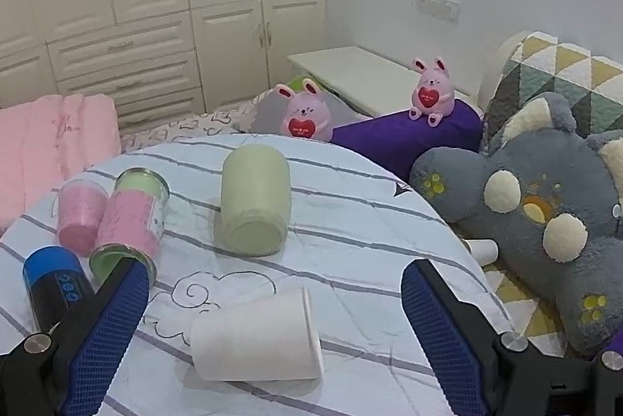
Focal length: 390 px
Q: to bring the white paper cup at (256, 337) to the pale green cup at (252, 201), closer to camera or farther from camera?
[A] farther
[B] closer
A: A
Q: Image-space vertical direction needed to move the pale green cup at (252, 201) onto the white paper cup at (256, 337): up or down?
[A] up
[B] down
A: B
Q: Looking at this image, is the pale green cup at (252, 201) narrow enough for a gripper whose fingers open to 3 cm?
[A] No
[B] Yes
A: A
